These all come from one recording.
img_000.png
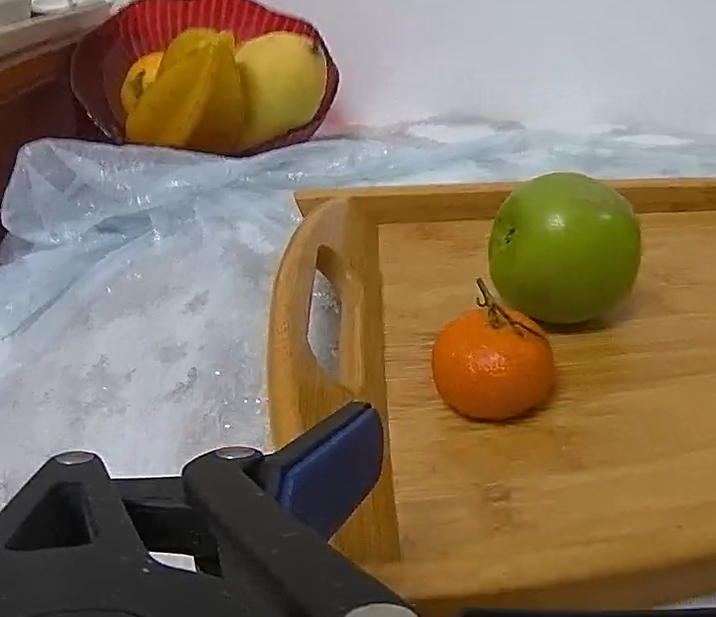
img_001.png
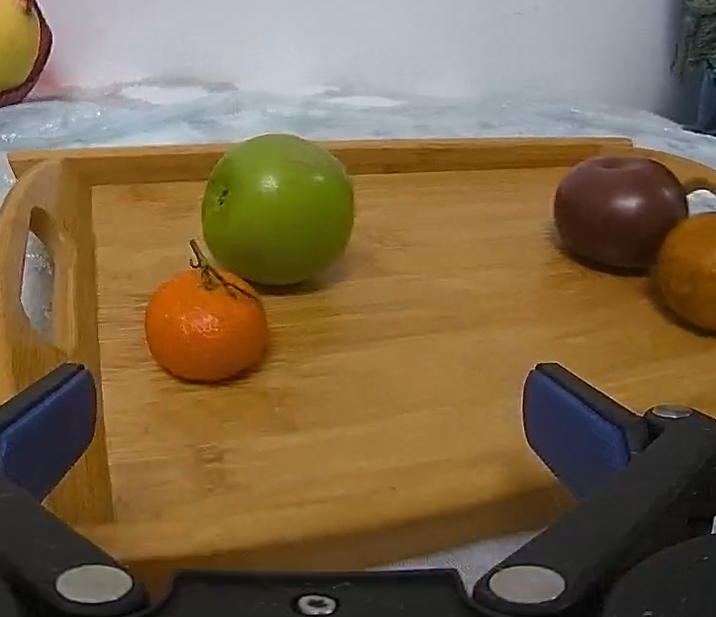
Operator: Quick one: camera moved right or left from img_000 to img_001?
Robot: Right.
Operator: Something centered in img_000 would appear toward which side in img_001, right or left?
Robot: Left.
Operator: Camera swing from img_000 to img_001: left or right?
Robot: Right.
